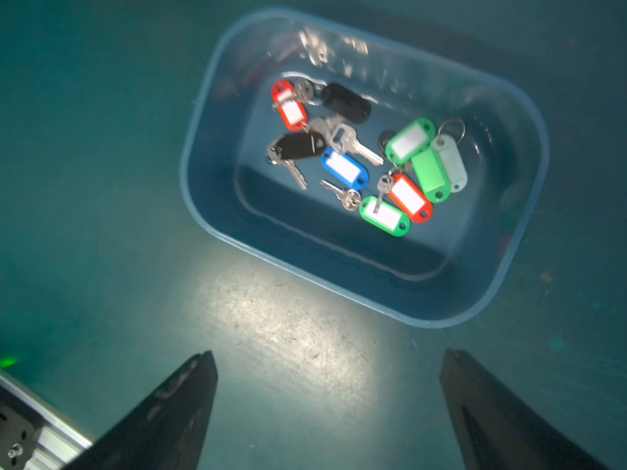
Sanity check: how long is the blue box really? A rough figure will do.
Somewhere around 25 cm.
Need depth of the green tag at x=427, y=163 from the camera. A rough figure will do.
23 cm from the camera.
